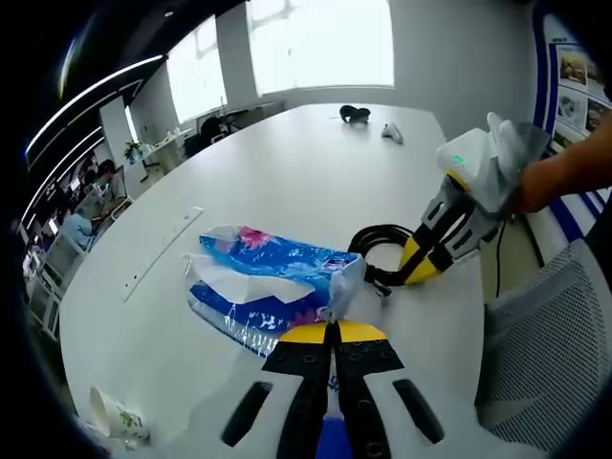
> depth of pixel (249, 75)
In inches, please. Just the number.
74.0
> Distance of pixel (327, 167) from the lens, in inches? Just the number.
19.7
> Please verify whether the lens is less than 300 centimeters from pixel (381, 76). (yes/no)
Yes
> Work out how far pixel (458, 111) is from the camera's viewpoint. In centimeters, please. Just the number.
137.3
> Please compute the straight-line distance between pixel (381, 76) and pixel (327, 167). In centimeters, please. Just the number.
185.9
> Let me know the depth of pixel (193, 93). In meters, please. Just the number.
2.299
